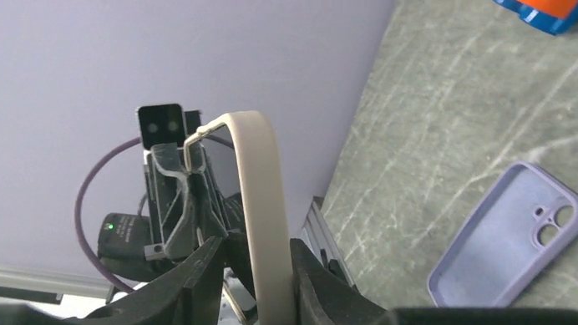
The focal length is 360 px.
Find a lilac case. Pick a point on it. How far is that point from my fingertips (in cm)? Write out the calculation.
Where the fingertips would meet: at (256, 244), depth ~ 14.9 cm
Lilac case: at (496, 256), depth ~ 29.8 cm
Forward = object depth - fingertip depth = 29.8 - 14.9 = 14.9 cm
Right of the fingertips ~ 19.3 cm
Down from the fingertips ~ 2.9 cm
Total distance = sqrt(forward**2 + right**2 + down**2) = sqrt(14.9**2 + 19.3**2 + 2.9**2) = 24.6 cm
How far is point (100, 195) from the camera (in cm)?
72.1
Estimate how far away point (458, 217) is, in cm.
35.5
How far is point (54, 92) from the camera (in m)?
0.625
